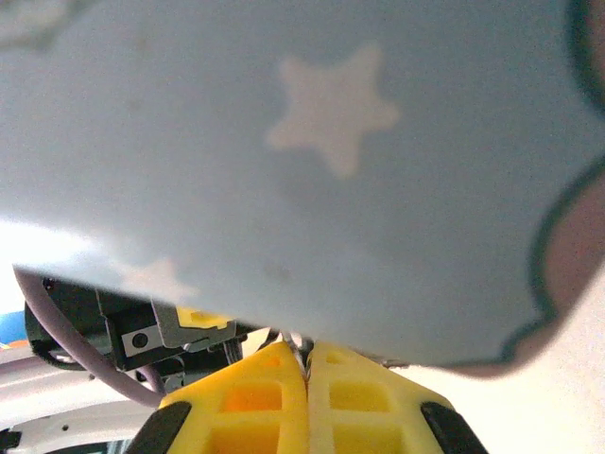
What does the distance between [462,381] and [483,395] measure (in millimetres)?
15

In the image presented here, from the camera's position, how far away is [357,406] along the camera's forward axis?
2.93 inches

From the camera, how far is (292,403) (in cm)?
6.4

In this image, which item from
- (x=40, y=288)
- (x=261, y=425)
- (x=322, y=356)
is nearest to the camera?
(x=261, y=425)

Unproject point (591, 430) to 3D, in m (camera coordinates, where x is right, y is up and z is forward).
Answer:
(0.082, -0.058, 0.105)

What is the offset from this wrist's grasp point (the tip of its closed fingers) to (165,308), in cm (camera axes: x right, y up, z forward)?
(-4.1, 1.0, 1.4)

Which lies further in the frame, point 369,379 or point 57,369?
point 57,369

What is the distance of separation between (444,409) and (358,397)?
0.058 feet

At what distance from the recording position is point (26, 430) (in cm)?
33.1

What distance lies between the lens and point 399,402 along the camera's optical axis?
0.210 ft

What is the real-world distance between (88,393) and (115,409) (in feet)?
0.37

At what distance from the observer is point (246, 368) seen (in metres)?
0.07

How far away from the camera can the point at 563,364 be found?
0.11 metres

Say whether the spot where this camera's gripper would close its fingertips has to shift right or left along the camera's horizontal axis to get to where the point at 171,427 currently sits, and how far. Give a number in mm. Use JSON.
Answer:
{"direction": "left", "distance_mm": 21}

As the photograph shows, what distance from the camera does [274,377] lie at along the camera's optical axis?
7.2 centimetres

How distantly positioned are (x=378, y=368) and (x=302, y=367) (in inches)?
0.62

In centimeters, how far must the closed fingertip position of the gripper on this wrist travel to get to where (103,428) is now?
37.6

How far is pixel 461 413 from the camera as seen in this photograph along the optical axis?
0.557 feet

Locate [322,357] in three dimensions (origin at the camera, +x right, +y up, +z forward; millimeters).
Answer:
(5, -28, 81)

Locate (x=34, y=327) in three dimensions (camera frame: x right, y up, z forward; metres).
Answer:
(-0.133, -0.050, 0.184)

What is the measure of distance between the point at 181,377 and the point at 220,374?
0.18m

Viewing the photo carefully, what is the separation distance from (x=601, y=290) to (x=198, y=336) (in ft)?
0.39

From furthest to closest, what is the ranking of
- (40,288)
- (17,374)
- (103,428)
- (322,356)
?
(103,428)
(17,374)
(40,288)
(322,356)

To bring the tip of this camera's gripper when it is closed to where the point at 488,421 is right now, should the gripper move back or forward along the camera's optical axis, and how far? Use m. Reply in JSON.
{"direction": "forward", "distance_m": 0.057}

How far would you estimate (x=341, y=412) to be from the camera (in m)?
0.06

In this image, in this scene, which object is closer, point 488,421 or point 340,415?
point 340,415

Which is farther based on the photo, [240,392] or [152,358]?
[152,358]
